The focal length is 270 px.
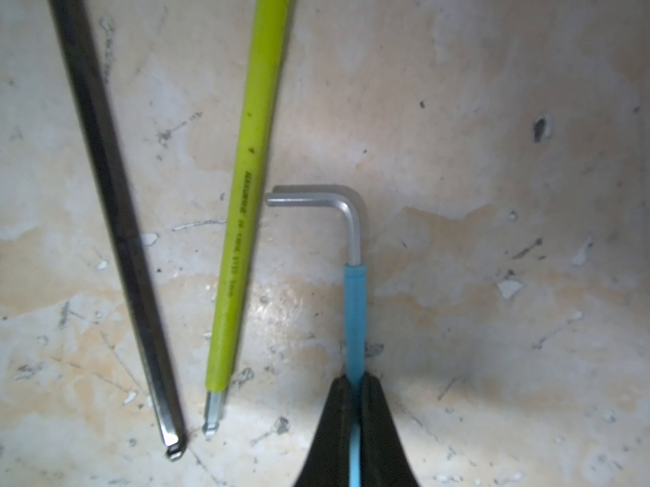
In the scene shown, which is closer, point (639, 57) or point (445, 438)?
point (639, 57)

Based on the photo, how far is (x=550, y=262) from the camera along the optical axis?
75 millimetres

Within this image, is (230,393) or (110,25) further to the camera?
(230,393)

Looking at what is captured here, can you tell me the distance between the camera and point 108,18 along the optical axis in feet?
0.237

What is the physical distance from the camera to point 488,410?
0.284 feet

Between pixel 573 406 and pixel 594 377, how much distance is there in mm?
11

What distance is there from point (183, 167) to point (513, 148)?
90mm

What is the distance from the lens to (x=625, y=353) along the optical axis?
0.079 meters

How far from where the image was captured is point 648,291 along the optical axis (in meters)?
0.074

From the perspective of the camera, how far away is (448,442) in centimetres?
9.0

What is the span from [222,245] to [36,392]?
0.084 metres

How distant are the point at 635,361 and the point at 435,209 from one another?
79 mm

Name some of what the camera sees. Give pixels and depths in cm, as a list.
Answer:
- blue-sleeved hex key (354,311): 8.0 cm
- yellow-green key (242,236): 7.9 cm

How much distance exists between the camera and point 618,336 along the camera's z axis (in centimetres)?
7.8

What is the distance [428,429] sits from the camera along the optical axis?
0.292 feet

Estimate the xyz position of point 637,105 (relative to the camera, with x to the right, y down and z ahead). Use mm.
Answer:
(81, -33, 65)

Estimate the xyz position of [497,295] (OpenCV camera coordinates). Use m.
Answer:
(0.051, 0.014, 0.078)
